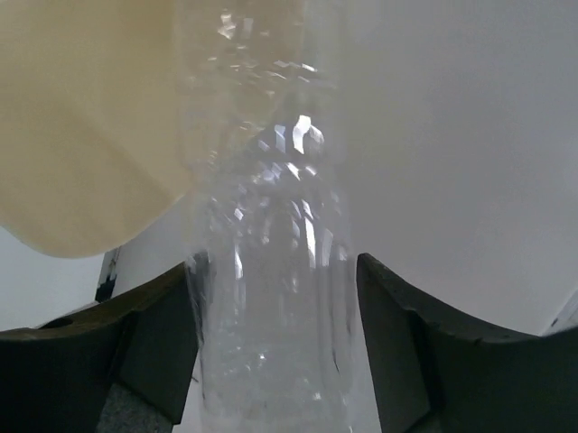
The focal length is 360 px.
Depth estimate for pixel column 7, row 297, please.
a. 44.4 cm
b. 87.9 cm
a.
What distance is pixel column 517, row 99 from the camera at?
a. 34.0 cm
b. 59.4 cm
a.
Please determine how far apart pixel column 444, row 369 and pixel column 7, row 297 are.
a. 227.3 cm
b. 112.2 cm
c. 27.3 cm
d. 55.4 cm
d.
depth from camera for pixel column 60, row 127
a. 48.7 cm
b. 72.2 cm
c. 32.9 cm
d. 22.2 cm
d.
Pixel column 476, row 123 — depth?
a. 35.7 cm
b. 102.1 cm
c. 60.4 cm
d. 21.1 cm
a.
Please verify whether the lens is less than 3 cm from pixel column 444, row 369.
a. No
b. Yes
a.
